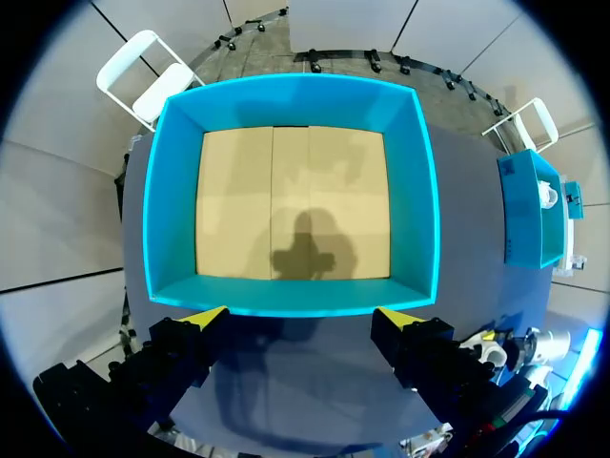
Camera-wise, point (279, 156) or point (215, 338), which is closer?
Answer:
point (215, 338)
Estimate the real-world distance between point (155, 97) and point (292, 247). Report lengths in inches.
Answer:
46.7
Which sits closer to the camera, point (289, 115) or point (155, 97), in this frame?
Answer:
point (289, 115)
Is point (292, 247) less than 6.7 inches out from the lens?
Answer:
nope
